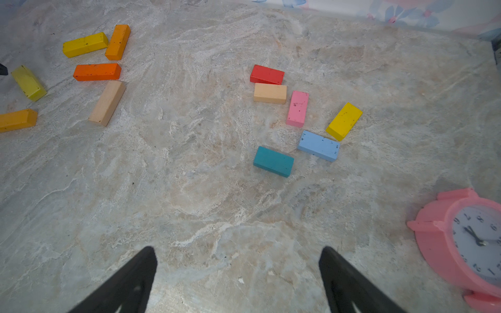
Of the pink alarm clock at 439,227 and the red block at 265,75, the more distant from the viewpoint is the red block.
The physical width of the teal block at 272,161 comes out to 1.2 inches.
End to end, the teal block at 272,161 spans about 2.4 inches.
